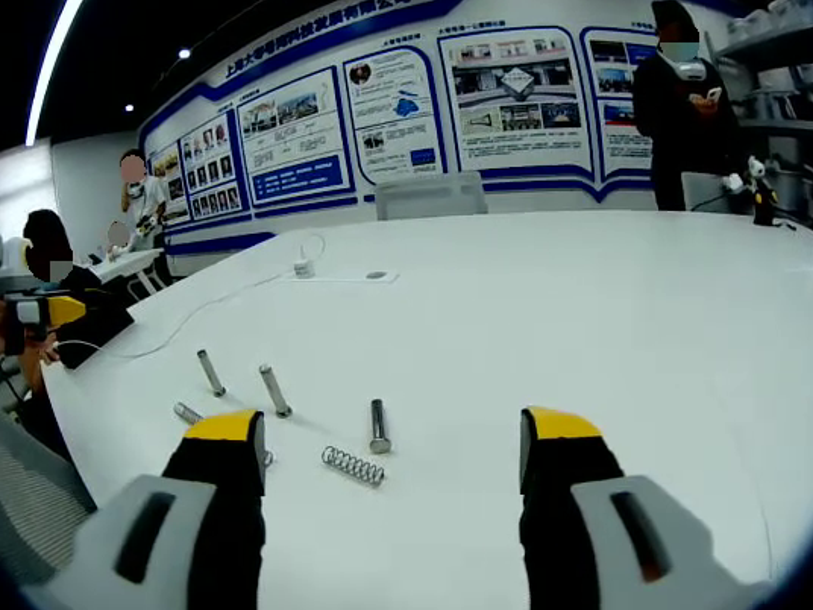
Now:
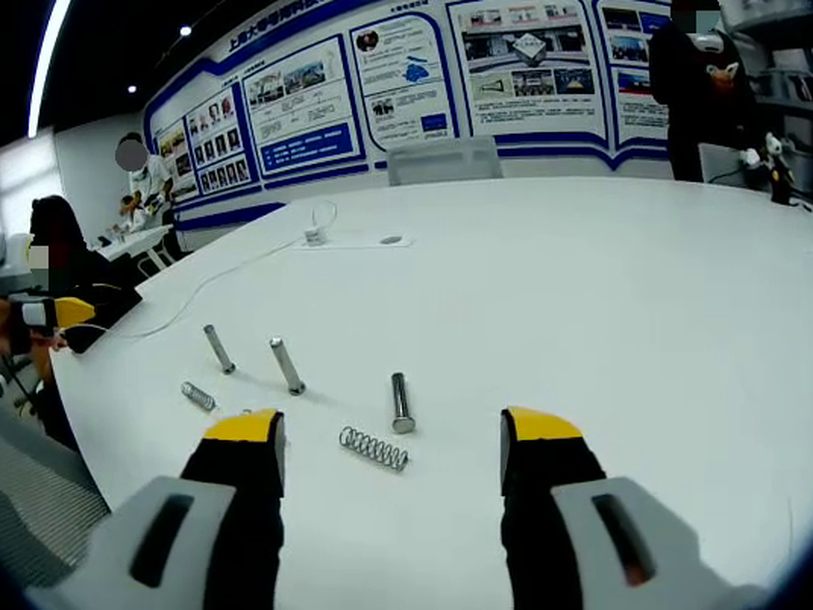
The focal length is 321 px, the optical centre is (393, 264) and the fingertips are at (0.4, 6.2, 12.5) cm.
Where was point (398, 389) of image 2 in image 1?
[376, 413]
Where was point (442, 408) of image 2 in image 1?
[420, 433]
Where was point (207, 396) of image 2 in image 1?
[198, 416]
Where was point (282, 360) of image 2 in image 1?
[271, 385]
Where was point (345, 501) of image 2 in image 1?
[326, 513]
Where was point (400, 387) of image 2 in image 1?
[379, 412]
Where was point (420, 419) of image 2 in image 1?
[396, 441]
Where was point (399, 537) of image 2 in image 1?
[376, 546]
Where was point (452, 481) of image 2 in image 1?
[426, 497]
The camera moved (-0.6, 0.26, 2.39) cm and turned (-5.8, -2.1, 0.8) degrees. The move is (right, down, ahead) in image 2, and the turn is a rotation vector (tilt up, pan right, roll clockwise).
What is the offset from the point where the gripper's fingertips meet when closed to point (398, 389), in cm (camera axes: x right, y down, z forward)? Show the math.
Match in image 1: (376, 413)
Lens distortion: too large to triangulate
Depth by eye ≈ 23.8 cm
Right of the camera ≈ 0.3 cm
Down from the camera ≈ 9.8 cm
From the fingertips = (right, down, depth) - fingertips = (0.3, 9.8, 23.8) - (0.4, 6.2, 12.5) = (-0.1, 3.6, 11.3) cm
Between the fingers? no
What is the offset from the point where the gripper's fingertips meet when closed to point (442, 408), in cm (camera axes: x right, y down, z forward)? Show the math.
Match in image 1: (420, 433)
Lens distortion: too large to triangulate
Depth by eye ≈ 22.7 cm
Right of the camera ≈ 3.7 cm
Down from the camera ≈ 11.1 cm
From the fingertips = (right, down, depth) - fingertips = (3.7, 11.1, 22.7) - (0.4, 6.2, 12.5) = (3.3, 4.9, 10.2) cm
Between the fingers? no
